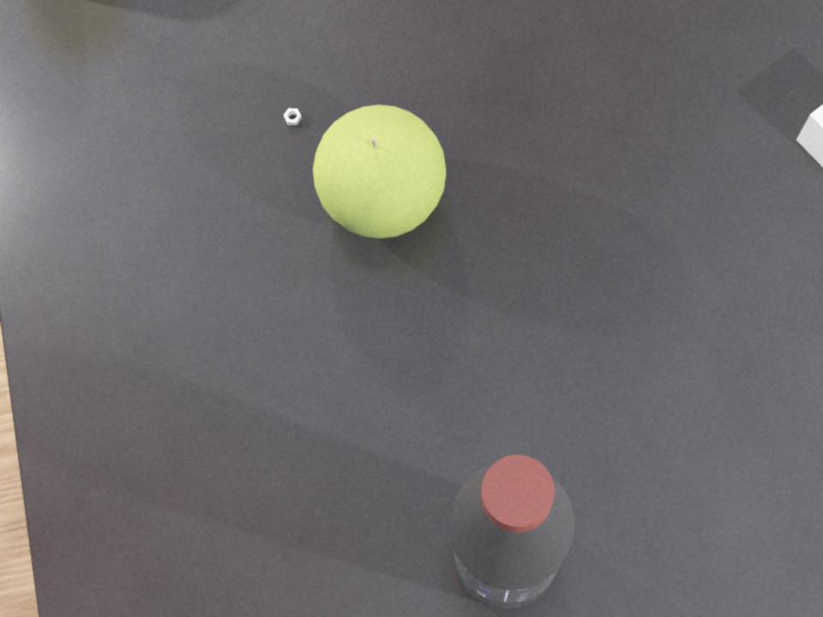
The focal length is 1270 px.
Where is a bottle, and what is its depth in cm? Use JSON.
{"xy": [511, 531], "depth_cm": 53.5}
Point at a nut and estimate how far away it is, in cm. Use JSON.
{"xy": [290, 113], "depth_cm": 83.6}
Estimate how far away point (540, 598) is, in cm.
73.5
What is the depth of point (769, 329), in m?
0.777
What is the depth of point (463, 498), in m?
0.604
